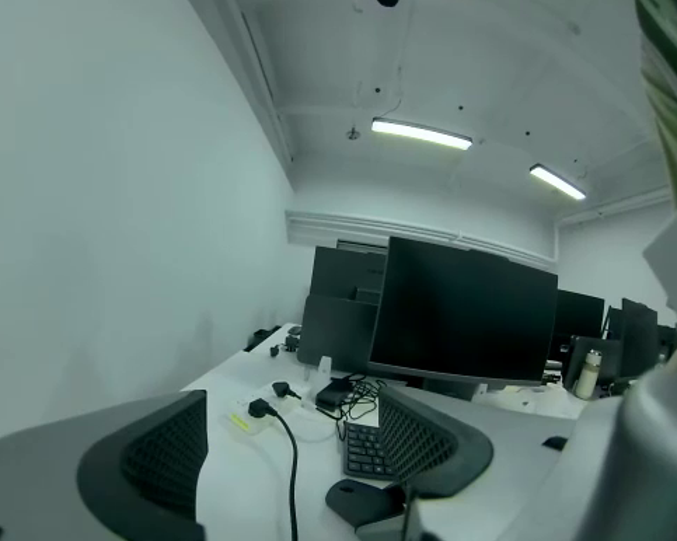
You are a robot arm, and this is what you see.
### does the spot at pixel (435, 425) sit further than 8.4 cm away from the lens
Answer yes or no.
No.

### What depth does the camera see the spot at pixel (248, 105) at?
Approximately 152.8 cm.

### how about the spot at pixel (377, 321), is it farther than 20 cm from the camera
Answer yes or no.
Yes.

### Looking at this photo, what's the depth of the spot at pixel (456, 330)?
Approximately 48.4 cm.

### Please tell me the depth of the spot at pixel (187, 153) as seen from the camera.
Approximately 94.7 cm.

